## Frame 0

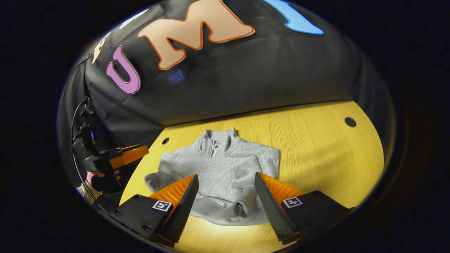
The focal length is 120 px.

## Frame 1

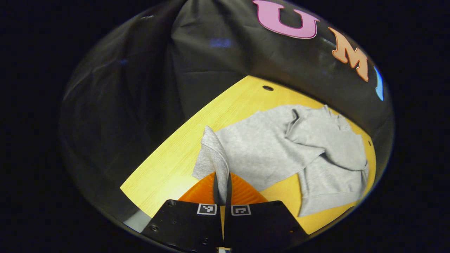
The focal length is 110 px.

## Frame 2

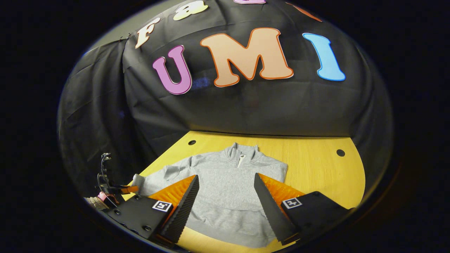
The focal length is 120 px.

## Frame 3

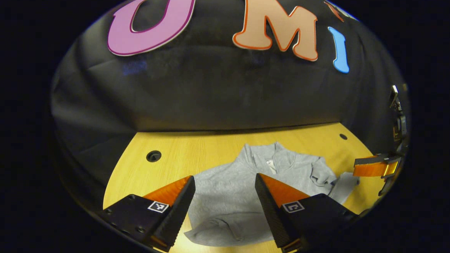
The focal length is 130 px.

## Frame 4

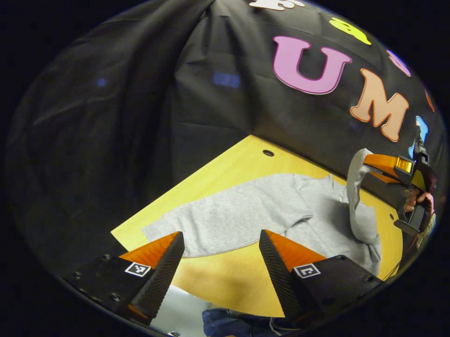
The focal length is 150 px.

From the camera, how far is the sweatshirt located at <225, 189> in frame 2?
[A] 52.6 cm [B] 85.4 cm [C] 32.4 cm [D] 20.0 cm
C
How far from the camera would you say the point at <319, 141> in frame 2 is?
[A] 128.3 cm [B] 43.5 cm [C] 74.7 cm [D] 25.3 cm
B
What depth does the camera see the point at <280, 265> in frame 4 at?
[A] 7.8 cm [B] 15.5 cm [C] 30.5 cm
A
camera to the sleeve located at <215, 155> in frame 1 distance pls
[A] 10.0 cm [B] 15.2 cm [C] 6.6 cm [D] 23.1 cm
B
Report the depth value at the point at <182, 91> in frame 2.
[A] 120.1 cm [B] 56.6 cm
B
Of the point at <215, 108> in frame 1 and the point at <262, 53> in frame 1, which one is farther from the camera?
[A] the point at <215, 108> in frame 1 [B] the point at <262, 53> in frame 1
B
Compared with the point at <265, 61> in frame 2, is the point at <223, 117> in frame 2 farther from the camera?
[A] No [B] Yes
B
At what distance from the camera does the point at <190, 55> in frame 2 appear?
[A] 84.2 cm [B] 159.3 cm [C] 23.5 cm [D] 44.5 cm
D
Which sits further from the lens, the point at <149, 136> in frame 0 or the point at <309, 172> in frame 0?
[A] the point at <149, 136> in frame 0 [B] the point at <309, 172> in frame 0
A
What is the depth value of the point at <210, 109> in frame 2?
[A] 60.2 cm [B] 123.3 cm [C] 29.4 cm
A
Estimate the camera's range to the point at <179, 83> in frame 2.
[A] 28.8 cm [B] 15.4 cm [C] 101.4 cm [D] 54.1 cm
D
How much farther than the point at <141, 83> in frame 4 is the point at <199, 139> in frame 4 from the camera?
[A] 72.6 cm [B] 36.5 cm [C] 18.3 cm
B
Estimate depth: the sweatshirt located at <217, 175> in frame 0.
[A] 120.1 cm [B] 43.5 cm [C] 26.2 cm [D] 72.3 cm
C
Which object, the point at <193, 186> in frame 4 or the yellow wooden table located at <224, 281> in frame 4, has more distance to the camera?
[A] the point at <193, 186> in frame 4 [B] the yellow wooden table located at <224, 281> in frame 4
A
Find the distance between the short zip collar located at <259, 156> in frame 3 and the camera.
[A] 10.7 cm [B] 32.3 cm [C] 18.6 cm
B
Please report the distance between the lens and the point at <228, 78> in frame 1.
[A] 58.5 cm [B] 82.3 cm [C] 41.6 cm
A
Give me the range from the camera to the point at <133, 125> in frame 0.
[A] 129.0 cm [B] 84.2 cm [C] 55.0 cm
C
